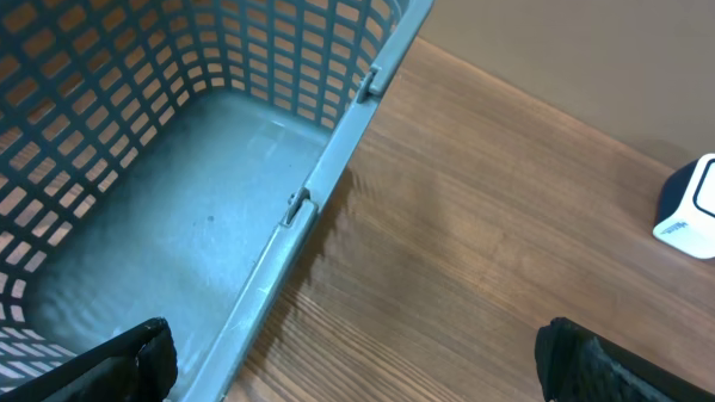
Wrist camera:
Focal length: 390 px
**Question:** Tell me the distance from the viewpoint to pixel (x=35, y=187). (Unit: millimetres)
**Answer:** 374

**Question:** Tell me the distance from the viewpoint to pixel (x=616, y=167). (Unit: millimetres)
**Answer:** 622

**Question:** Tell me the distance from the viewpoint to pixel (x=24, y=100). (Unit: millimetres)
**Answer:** 327

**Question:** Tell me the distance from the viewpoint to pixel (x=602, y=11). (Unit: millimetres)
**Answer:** 525

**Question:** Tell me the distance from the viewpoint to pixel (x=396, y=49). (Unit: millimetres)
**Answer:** 256

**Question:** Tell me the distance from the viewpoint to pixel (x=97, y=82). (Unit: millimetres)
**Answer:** 381

